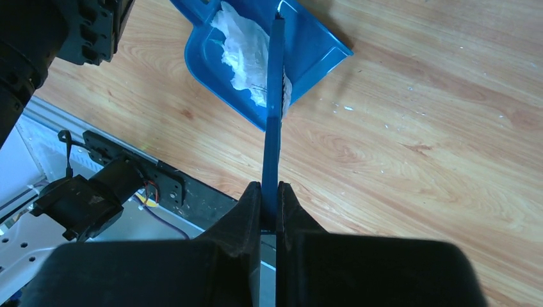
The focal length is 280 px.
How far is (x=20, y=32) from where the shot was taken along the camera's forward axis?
137 mm

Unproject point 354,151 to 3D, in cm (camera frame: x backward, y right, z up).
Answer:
(-28.1, 8.8, 0.1)

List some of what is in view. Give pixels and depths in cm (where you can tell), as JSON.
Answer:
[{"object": "dustpan", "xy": [313, 44], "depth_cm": 22.9}, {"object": "blue brush", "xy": [274, 96], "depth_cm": 12.4}, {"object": "paper scraps", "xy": [241, 48]}]

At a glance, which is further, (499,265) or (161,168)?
(161,168)

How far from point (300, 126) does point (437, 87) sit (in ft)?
0.416

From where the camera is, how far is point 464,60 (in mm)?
197

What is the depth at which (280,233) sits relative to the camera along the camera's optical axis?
78 mm

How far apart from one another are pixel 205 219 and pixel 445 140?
0.377 meters

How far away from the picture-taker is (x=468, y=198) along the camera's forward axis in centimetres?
26.1

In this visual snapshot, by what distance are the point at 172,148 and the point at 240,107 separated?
0.164 m

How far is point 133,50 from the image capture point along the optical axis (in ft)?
1.041

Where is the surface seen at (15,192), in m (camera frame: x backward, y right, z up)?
(-0.621, -0.579, -0.093)

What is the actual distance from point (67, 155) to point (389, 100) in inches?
20.80

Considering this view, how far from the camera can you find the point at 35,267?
1.012 feet

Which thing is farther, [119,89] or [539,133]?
[119,89]

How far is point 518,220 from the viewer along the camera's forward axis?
25.4cm

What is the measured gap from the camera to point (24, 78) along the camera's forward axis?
0.139 meters

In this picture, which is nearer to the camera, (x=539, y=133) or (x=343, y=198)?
(x=539, y=133)
